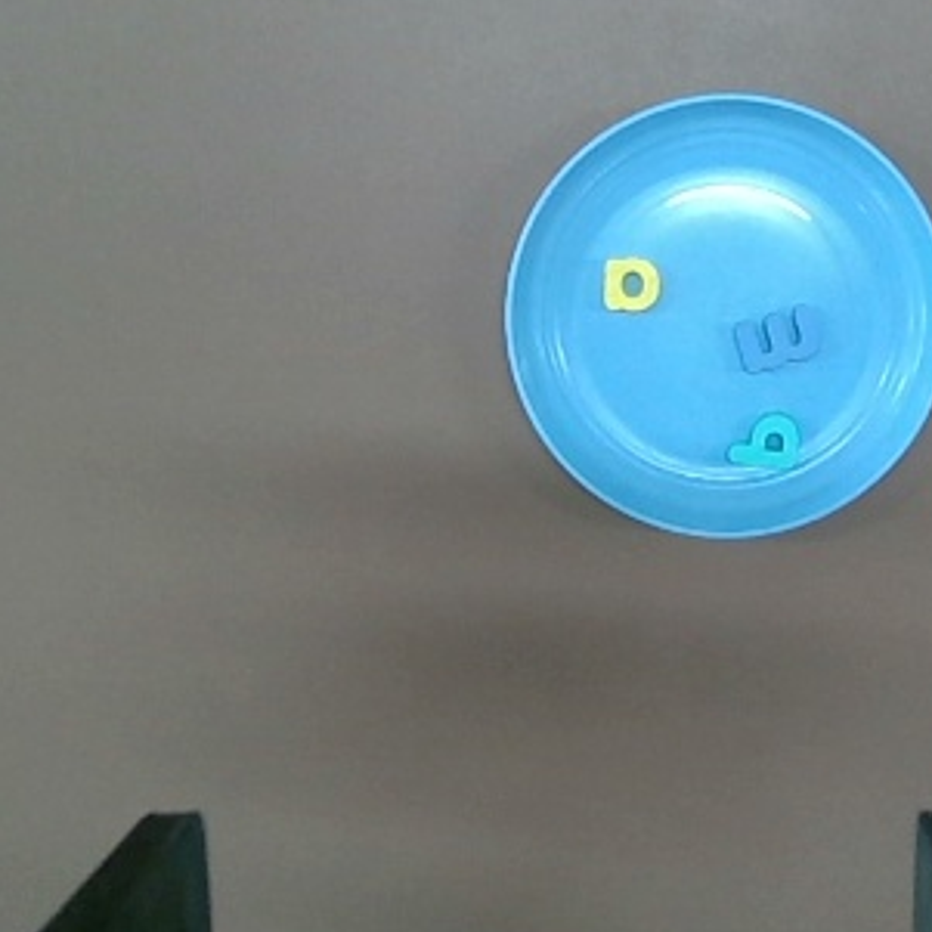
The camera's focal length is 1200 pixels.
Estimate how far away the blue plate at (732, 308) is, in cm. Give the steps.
Actual size ≈ 19.6 cm
Edges: (572, 472), (885, 159)
Size in pixels = sqrt((885 - 572)^2 + (472 - 159)^2) = 443 px
Distance = focal length * actual size / size in pixels = 1200 * 19.6 / 443 = 53.1 cm
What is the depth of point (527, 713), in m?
0.583
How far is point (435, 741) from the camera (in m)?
0.586
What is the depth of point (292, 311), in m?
0.557
